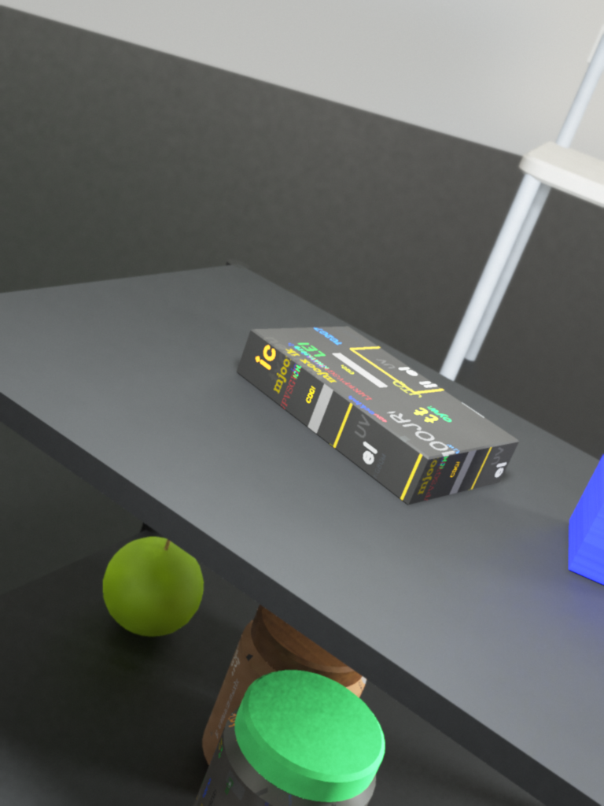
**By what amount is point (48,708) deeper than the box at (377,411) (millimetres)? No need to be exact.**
About 101 mm further away.

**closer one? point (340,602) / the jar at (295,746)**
Point (340,602) sits closer.

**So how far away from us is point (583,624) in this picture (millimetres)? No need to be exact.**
397 mm.

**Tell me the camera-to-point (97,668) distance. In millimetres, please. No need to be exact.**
595 mm, roughly.

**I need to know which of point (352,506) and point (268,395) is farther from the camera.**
The more distant is point (268,395).

